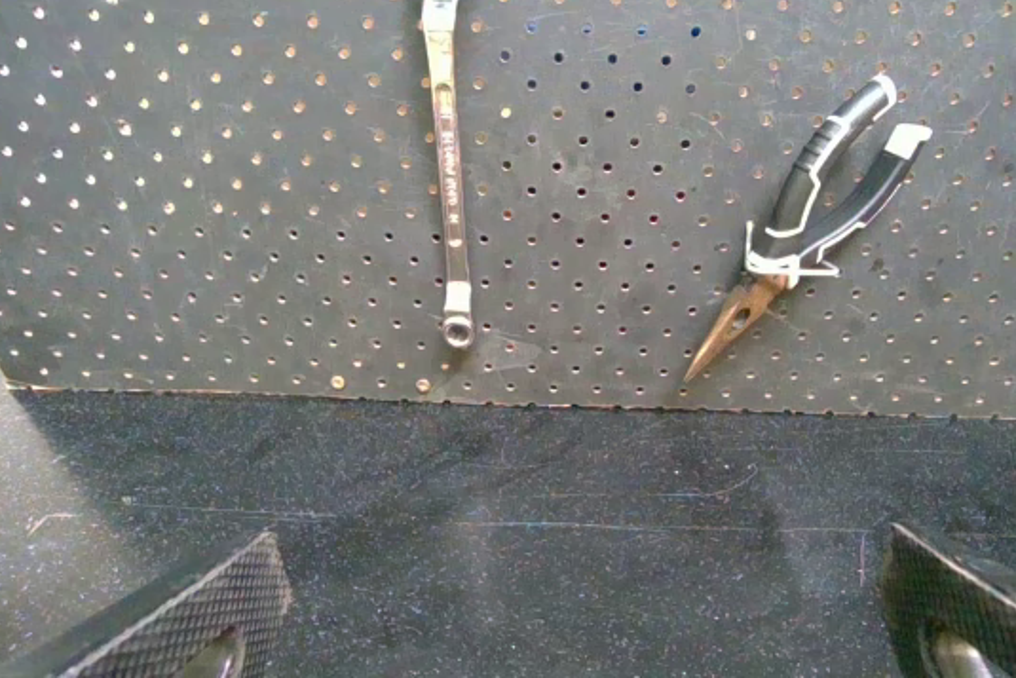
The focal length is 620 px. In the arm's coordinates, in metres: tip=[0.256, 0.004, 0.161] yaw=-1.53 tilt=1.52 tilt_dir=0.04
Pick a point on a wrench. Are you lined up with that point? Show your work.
Wrench: pixel (449, 175)
Going straight down, the gripper lands: below the image
Gap right in the image ≈ -0.070 m
Gap up in the image ≈ 0.248 m
Image right, in the arm's axes = (cos(yaw), sin(yaw)) = (cos(-1.53), sin(-1.53)) = (0.041, -0.999)
Image up, in the arm's axes = (-sin(yaw), cos(yaw)) = (0.999, 0.041)
Move = gap right × image right + gap up × image up = -0.070 × (0.041, -0.999) + 0.248 × (0.999, 0.041) = (0.245, 0.080) m
Goal = tip + move = (0.256, 0.004) + (0.245, 0.080) = (0.501, 0.084) m
Distance to move = √(0.245² + 0.080²) = 0.258 m
Lined up (within 0.02 m)? 0.258 ≥ 0.02, so no
